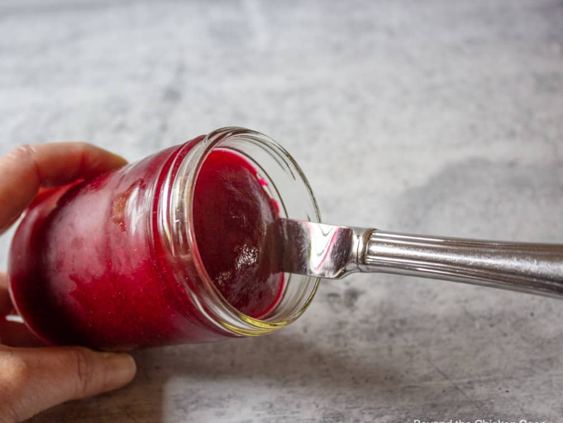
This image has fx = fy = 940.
the glass jar camera distance	0.312 metres
the jar rim depth estimate	0.301 metres
depth to the point at (277, 229)	0.340 metres
the point at (436, 315)-the point at (556, 95) closer to camera	the point at (436, 315)
the point at (226, 383) z distance from camera	0.377 metres
